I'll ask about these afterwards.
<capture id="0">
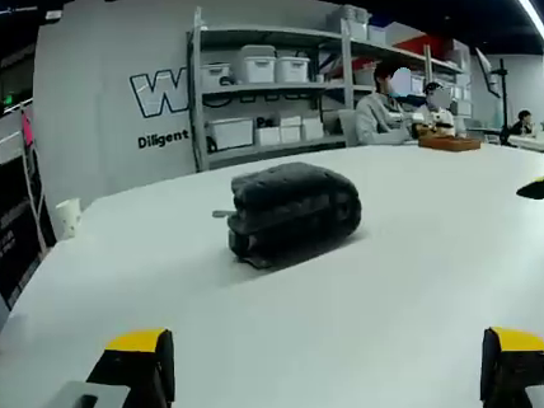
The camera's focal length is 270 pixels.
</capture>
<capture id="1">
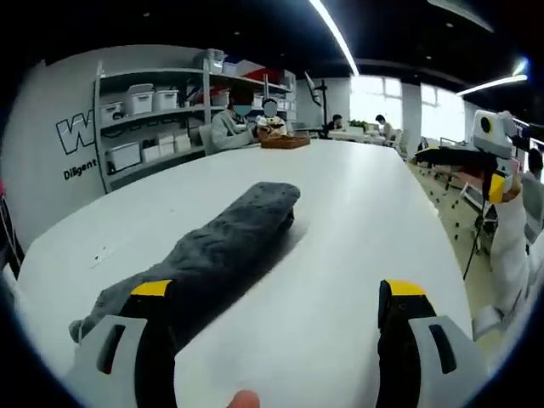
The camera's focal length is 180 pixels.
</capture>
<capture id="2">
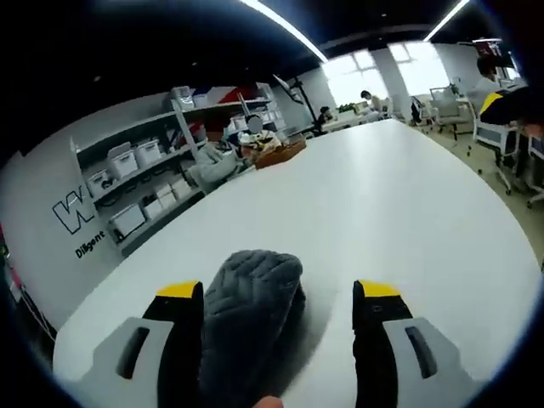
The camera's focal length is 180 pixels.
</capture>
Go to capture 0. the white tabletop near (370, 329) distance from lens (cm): 20
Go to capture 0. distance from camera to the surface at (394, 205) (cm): 48
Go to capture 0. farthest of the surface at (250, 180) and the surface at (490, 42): surface at (490, 42)
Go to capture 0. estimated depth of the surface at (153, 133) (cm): 246
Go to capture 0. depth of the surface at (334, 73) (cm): 300
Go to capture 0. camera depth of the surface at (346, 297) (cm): 25
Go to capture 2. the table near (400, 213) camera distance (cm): 23
